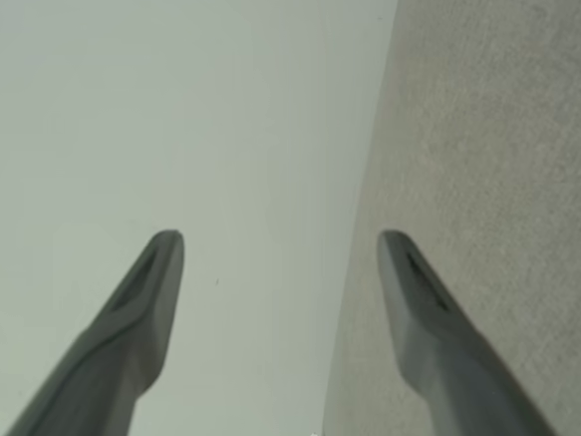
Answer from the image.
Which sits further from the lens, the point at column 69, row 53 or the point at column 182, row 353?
It would be the point at column 182, row 353.
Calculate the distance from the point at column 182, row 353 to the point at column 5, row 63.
The distance is about 54.7 centimeters.
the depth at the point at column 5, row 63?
55.2 centimeters from the camera.
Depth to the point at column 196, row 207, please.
I'd say 68.8 centimeters.
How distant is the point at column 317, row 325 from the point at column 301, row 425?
I get 30.9 centimeters.
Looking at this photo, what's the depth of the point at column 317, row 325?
Maybe 85.3 centimeters.
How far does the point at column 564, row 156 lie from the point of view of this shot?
Looks like 16.7 centimeters.
